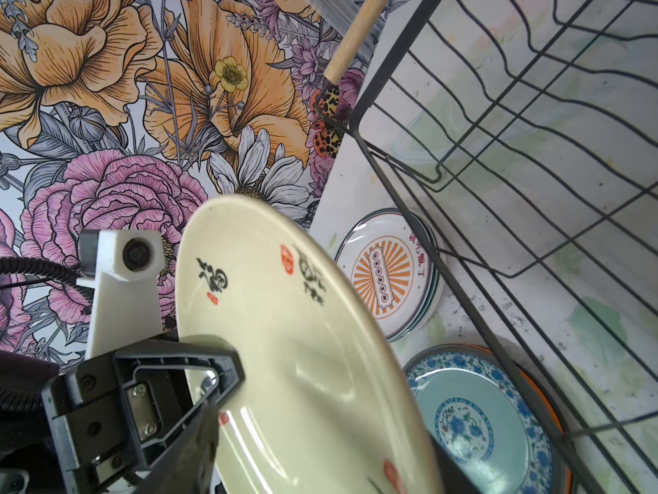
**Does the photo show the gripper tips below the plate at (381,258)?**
yes

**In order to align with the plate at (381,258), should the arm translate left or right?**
right

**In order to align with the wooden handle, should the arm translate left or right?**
right

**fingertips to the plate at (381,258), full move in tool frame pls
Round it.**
right 12cm, down 9cm, forward 29cm

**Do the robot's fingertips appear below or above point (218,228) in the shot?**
below

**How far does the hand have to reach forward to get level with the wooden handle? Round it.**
27cm

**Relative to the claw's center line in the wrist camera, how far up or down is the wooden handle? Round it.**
up 16cm

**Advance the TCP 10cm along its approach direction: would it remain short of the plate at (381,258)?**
yes

